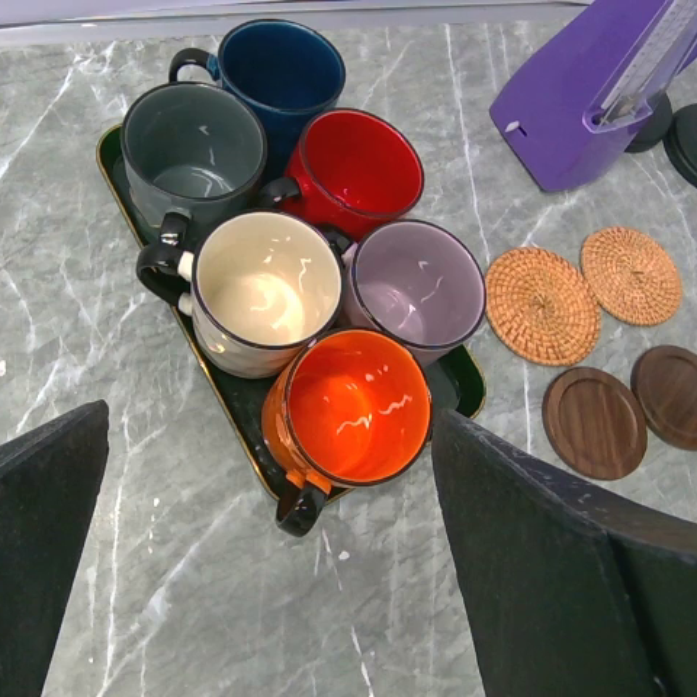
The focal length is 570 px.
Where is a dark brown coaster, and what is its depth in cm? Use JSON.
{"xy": [591, 414], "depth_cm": 44.3}
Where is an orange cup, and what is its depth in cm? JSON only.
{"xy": [346, 414], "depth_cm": 39.2}
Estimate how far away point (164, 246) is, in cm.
33.6
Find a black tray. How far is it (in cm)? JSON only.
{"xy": [456, 378], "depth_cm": 42.9}
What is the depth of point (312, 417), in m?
0.39
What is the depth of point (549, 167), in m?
0.50
